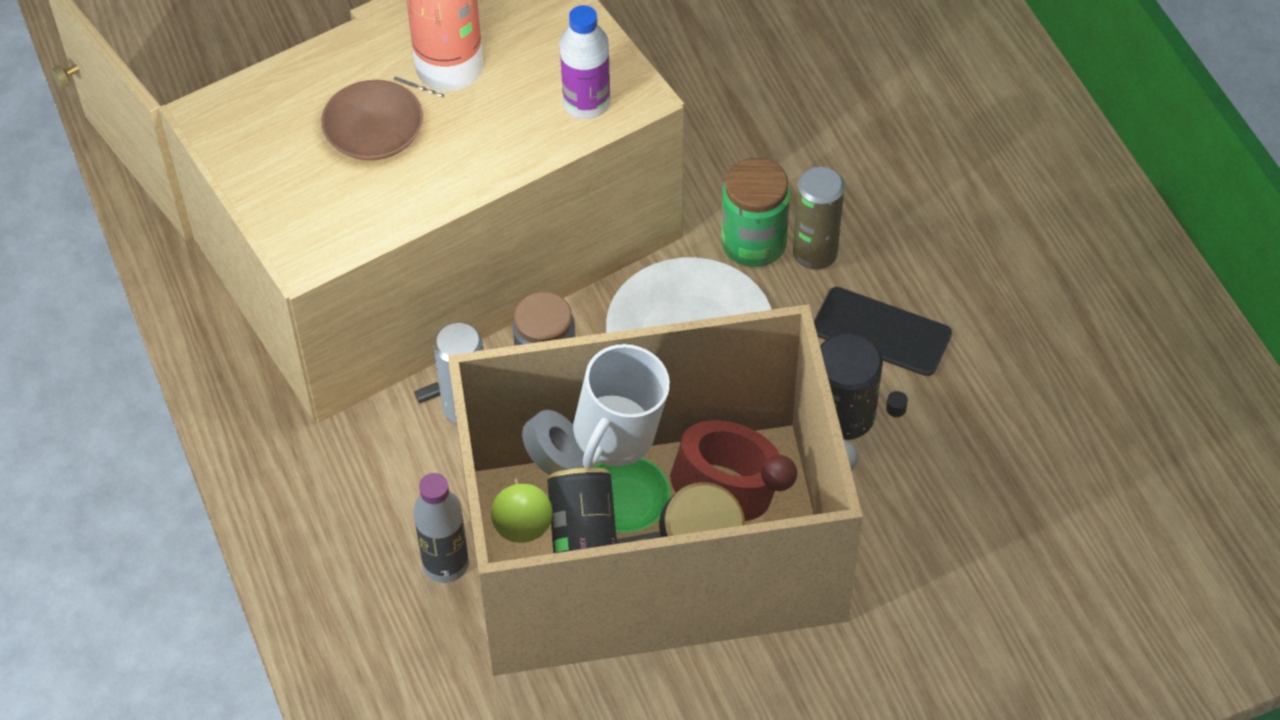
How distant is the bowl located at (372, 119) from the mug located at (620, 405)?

Straight line: 0.43 m.

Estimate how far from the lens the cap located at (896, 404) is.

Approximately 2.64 m.

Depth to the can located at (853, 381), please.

Looks like 2.55 m.

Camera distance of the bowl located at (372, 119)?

2.59 m, roughly.

